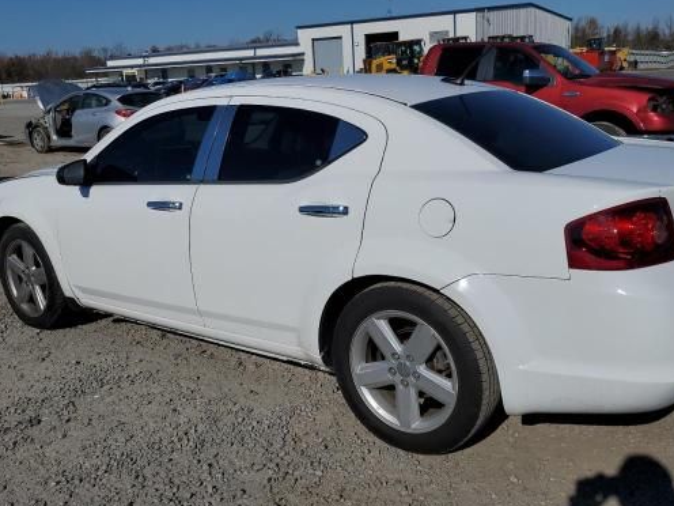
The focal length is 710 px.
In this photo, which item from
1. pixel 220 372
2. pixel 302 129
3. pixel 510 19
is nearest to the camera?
pixel 302 129

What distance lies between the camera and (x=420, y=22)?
194 feet

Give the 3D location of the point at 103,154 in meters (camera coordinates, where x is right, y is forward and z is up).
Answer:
(-1.39, 4.31, 0.59)

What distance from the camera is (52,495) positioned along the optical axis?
3003 mm

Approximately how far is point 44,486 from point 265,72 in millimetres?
60058

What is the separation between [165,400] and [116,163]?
1.42 meters

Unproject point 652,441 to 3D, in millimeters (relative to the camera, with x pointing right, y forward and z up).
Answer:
(1398, 3108, -833)

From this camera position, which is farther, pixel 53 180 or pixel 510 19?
pixel 510 19

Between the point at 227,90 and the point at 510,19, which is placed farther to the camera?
the point at 510,19

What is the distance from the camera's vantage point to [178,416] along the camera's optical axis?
3624mm

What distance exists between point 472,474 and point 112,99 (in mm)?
14400

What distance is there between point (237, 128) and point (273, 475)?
67.7 inches

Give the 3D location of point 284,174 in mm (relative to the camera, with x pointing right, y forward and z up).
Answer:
(-247, 3399, 371)

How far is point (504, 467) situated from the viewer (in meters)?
3.00

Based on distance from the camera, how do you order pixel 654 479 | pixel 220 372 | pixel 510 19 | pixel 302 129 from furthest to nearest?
pixel 510 19
pixel 220 372
pixel 302 129
pixel 654 479

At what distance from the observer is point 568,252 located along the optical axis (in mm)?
2554

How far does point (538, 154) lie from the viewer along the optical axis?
3.10 m

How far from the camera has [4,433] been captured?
11.7ft

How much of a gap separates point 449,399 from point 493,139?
114 cm

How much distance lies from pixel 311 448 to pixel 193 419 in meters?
0.69

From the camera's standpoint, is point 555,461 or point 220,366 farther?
point 220,366

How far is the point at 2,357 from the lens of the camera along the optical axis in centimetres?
452

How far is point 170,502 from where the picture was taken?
9.53 ft
